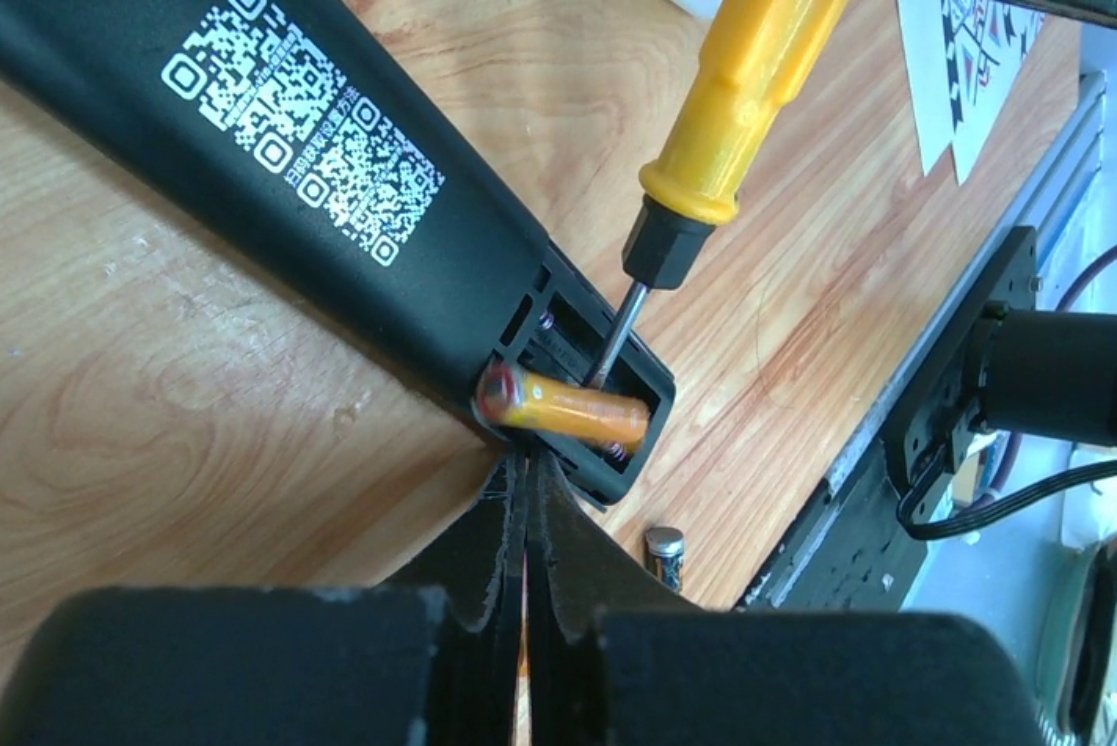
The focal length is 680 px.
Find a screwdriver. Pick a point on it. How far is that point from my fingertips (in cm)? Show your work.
Where the fingertips would meet: pixel (523, 463), depth: about 14.9 cm
Screwdriver: pixel (769, 35), depth: about 10.0 cm
Ahead = object depth - fingertip depth = 10.0 - 14.9 = -4.9 cm
Right of the fingertips: about 3.7 cm
Down from the fingertips: about -6.9 cm
Straight-line distance = sqrt(ahead^2 + right^2 + down^2) = sqrt((-4.9)^2 + 3.7^2 + (-6.9)^2) = 9.2 cm
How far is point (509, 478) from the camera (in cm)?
12.5
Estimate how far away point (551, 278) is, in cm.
13.4
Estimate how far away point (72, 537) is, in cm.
9.7
